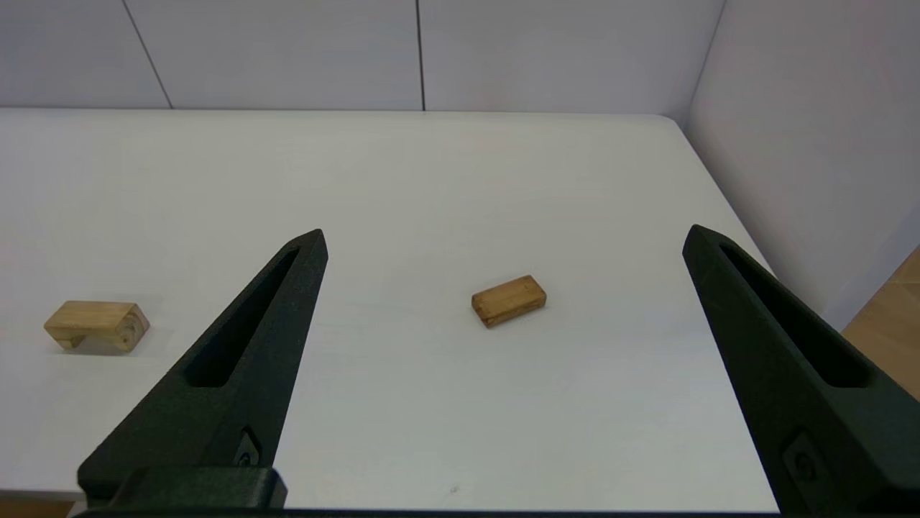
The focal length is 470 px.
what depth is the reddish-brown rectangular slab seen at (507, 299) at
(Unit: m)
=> 0.402 m
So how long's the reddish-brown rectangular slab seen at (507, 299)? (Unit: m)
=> 0.062 m
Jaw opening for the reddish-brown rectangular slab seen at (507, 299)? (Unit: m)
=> 0.032 m
